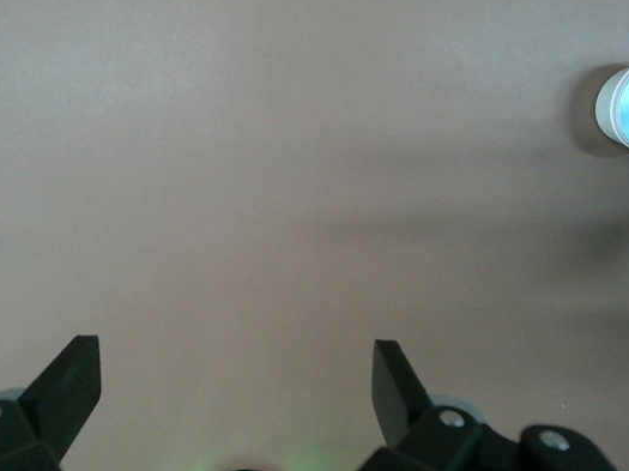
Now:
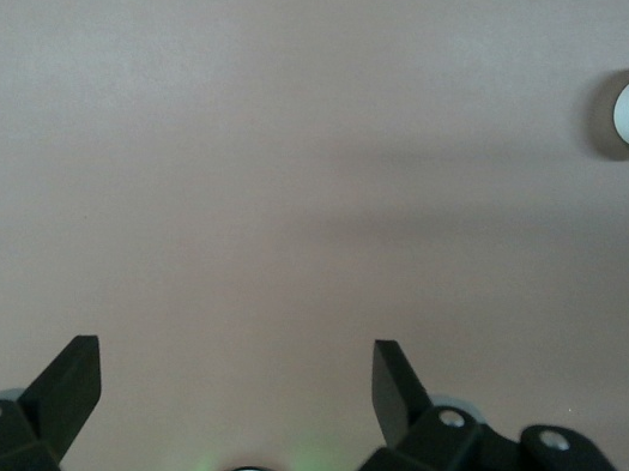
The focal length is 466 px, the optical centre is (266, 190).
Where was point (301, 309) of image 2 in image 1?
[290, 311]
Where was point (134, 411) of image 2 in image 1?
[128, 417]
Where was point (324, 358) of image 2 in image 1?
[315, 360]
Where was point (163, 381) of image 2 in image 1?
[156, 386]
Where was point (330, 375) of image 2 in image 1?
[321, 377]
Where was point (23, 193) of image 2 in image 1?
[13, 202]
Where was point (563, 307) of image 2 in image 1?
[553, 303]
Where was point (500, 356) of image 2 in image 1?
[491, 354]
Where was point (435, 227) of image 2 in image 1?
[421, 226]
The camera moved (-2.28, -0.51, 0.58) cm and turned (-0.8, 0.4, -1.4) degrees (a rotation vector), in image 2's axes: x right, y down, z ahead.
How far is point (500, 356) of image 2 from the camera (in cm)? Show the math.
Same point in image 1: (491, 354)
Lens distortion: small
Without the rotation = (491, 354) rotated by (0.8, -0.4, 1.4) degrees = (482, 352)
Shift in x = 482 - 500 = -18 px
Pixels from centre = 482 - 266 = 216 px
Depth = (focal length * move right - pixels from centre * move ahead) / shift = (466 * (-2.28) - 216 * 0.58) / (-18) = (-1062.48 - 125.28) / (-18) = -1187.76 / (-18) = 66.0 cm
